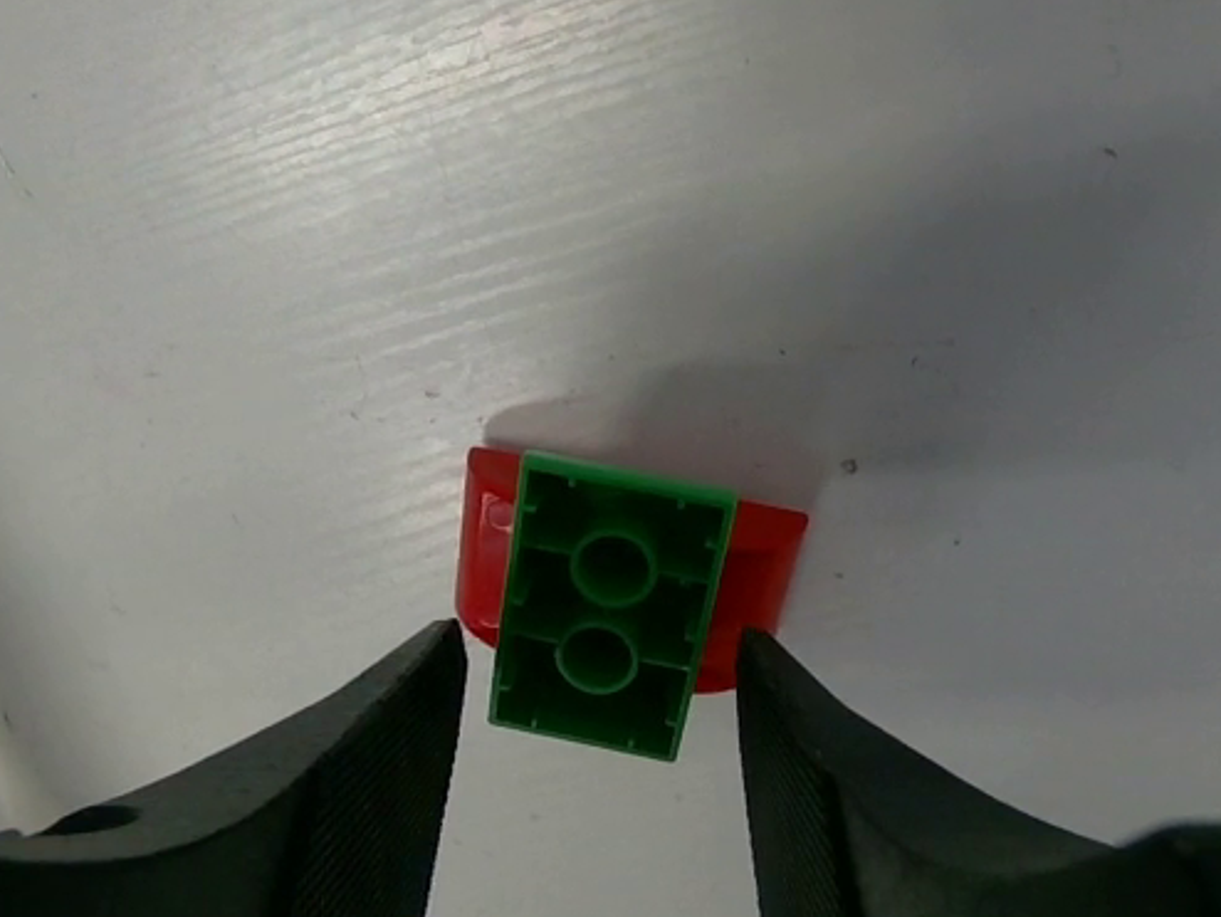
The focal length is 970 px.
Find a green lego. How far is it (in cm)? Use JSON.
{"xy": [619, 554], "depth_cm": 14.6}
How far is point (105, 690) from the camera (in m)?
0.222
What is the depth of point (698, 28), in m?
0.146
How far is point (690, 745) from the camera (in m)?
0.208
